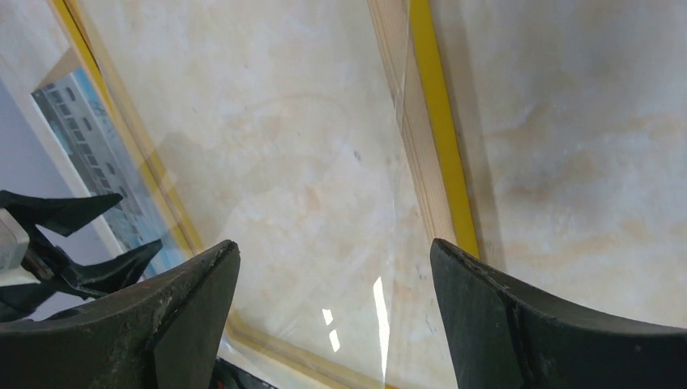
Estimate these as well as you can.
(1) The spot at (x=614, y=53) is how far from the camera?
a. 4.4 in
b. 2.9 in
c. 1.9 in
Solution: a
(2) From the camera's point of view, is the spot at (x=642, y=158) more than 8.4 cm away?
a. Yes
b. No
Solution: a
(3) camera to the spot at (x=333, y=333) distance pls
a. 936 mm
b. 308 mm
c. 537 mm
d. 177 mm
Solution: b
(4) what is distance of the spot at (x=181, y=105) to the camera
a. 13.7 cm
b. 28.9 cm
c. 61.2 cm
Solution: b
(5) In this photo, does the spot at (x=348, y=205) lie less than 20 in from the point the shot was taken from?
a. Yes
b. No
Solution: a
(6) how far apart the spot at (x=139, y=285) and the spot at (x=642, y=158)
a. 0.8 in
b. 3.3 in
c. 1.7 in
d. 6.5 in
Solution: d
